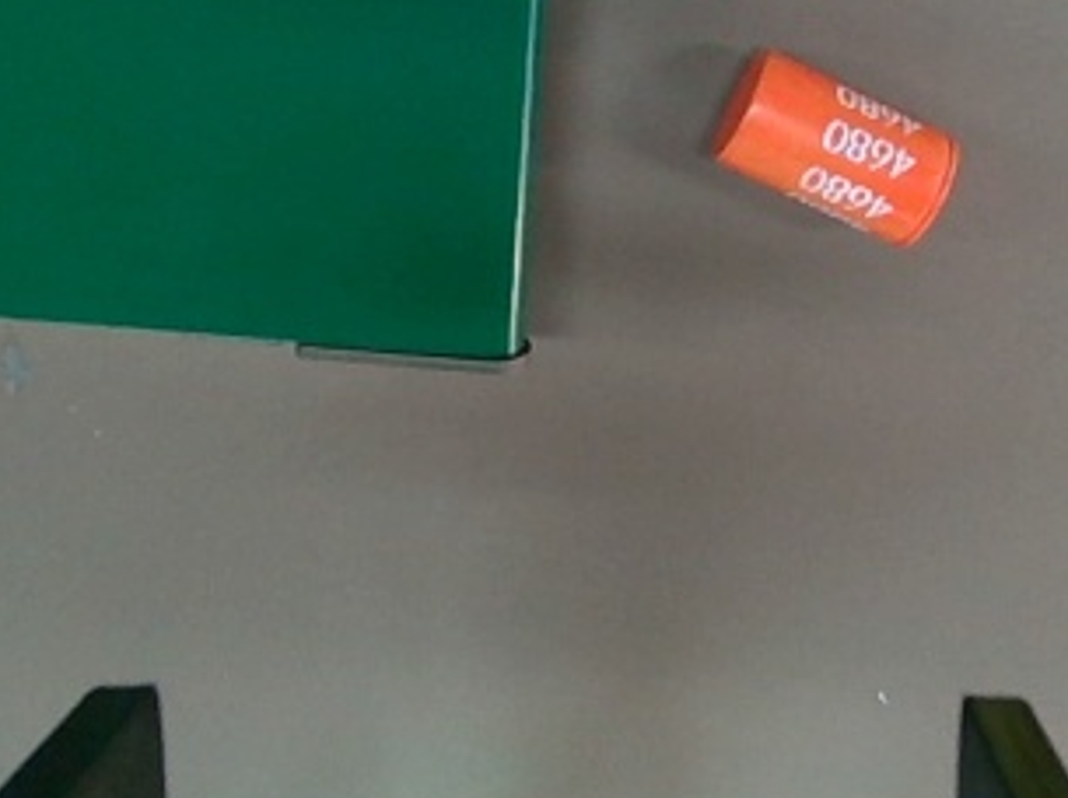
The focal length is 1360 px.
(1) Not the length, the width: how wide is the orange cylinder seen at <831, 145>? Tell me briefly.
Solution: Width-wise, the orange cylinder seen at <831, 145> comes in at 4.5 cm.
(2) What is the longest dimension of the orange cylinder seen at <831, 145>? Tell me briefly.
Solution: The estimate for the length of the orange cylinder seen at <831, 145> is 8.6 cm.
(3) how far away is the orange cylinder seen at <831, 145> from the camera in this shot
Tell me briefly.
Solution: The z-distance from the camera to the orange cylinder seen at <831, 145> is 49.0 cm.
